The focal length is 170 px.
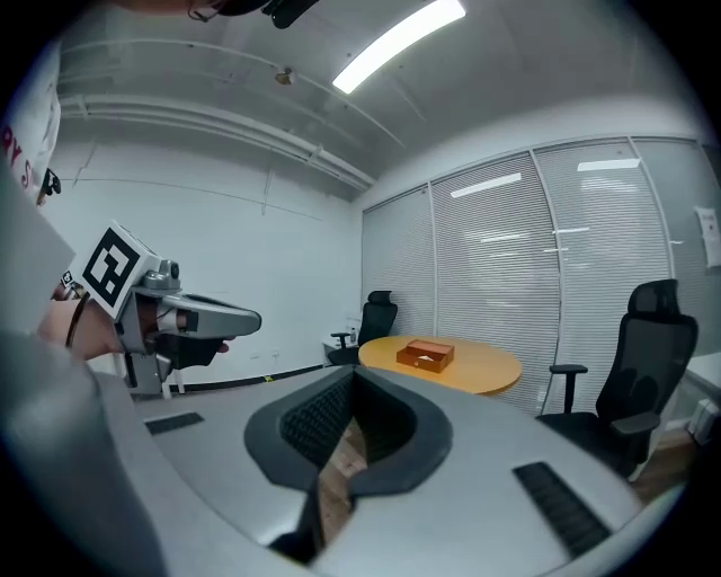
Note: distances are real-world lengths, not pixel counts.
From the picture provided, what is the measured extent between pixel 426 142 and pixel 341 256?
6.464 feet

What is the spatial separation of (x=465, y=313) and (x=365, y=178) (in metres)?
2.205

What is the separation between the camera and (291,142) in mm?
1498

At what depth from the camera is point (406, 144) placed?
76.86 inches

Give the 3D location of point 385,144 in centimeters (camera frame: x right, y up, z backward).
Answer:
(39.7, 222.2, -222.6)

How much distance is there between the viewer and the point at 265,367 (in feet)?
5.785

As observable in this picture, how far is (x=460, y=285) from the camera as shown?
147.0cm

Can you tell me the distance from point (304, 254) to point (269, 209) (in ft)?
2.364

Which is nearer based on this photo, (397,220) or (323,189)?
(397,220)

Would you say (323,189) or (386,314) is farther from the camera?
(323,189)

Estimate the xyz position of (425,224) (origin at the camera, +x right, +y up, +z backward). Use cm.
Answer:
(72.1, 67.6, -177.4)

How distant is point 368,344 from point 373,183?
2.314 meters

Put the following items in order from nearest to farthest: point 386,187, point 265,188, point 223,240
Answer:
point 223,240
point 265,188
point 386,187

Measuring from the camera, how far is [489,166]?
4.018 feet

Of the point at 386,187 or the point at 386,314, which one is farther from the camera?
the point at 386,187

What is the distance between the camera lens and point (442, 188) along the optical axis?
161.5cm

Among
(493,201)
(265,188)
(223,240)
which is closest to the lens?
(493,201)

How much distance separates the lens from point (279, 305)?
6.325ft

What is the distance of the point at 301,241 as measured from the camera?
2128 mm

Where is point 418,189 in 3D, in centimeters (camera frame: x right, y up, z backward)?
(69.7, 115.2, -183.8)

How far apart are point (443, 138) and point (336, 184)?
1.695 meters

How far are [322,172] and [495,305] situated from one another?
9.276 feet

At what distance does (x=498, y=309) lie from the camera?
120.4cm
